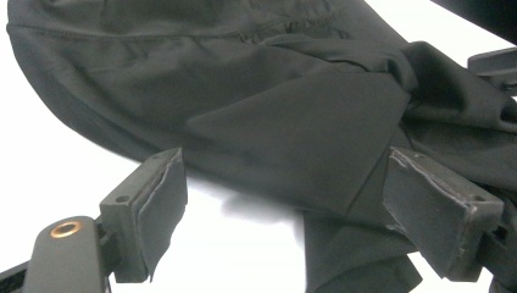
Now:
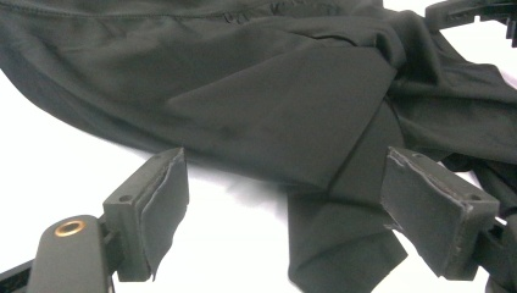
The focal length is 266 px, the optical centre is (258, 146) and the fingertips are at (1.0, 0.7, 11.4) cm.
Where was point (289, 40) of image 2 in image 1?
[304, 63]
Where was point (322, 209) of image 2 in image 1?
[339, 233]
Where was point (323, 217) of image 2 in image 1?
[340, 242]
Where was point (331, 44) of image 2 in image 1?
[344, 68]
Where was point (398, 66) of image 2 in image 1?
[411, 92]
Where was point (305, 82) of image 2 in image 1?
[321, 106]
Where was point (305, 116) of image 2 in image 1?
[322, 141]
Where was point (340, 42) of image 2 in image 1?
[354, 67]
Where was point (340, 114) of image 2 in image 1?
[356, 139]
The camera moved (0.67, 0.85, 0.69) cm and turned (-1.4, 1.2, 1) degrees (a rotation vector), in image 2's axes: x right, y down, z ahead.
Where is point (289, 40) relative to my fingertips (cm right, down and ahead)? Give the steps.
Same point in image 1: (304, 63)
Lens distortion: small
Corrected for the turn = (304, 63) rotated by (1.4, -1.2, -1) degrees = (297, 55)
Disparity in y = 55 − 40 = 15 px
Pixels from centre = 55 − 146 = -91 px
Depth = (focal length × move down − pixels from centre × move ahead) ÷ disparity = (266 × 0.85 − (-91) × 0.69) ÷ 15 = (226.1 − (-62.79)) ÷ 15 = 288.89 ÷ 15 = 19.3 cm
Right of the camera = (x − centre x) × depth ÷ focal length = (289 − 258) × 19.3 ÷ 266 = 2.2 cm
Down from the camera = (y − centre y) × depth ÷ focal length = (40 − 146) × 19.3 ÷ 266 = -7.7 cm
From the fingertips = (right, down, depth) − fingertips = (2.2, -7.7, 19.3) − (1.0, 0.7, 11.4) = (1.2, -8.4, 7.9) cm
Is that point where the fingertips would close? no
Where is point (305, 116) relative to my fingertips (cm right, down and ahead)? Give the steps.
Same point in image 1: (322, 141)
Lens distortion: small
Corrected for the turn = (322, 141) rotated by (1.4, -1.2, -1) degrees = (316, 133)
Disparity in y = 133 − 116 = 17 px
Pixels from centre = 133 − 146 = -13 px
Depth = (focal length × move down − pixels from centre × move ahead) ÷ disparity = (266 × 0.85 − (-13) × 0.69) ÷ 17 = (226.1 − (-8.97)) ÷ 17 = 235.07 ÷ 17 = 13.8 cm
Right of the camera = (x − centre x) × depth ÷ focal length = (305 − 258) × 13.8 ÷ 266 = 2.4 cm
Down from the camera = (y − centre y) × depth ÷ focal length = (116 − 146) × 13.8 ÷ 266 = -1.6 cm
From the fingertips = (right, down, depth) − fingertips = (2.4, -1.6, 13.8) − (1.0, 0.7, 11.4) = (1.4, -2.3, 2.4) cm
Is that point where the fingertips would close? no
